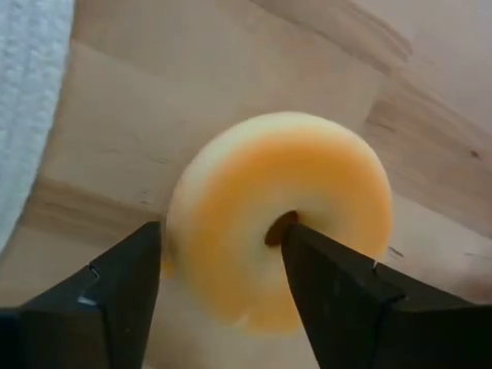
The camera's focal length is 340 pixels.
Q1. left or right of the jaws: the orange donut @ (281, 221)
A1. right

